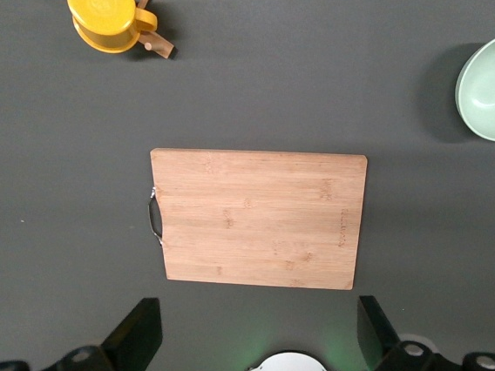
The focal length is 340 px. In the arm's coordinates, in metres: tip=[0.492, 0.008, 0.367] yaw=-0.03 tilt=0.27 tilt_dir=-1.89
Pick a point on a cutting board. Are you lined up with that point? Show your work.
Cutting board: at (250, 217)
Spot straight below the gripper: (293, 149)
Gap right in the image ~ -0.069 m
Gap up in the image ~ -0.110 m
Image right, in the arm's axes = (cos(yaw), sin(yaw)) = (cos(-0.03), sin(-0.03)) = (1.000, -0.030)
Image up, in the arm's axes = (-sin(yaw), cos(yaw)) = (0.030, 1.000)
Move = gap right * image right + gap up * image up = -0.069 * (1.000, -0.030) + (-0.110) * (0.030, 1.000) = (-0.072, -0.108) m
Goal = tip + move = (0.492, 0.008) + (-0.072, -0.108) = (0.420, -0.100) m
Distance to move = sqrt((-0.072)**2 + (-0.108)**2) = 0.130 m
Lined up (within 0.02 m)? 0.130 >= 0.02, so no
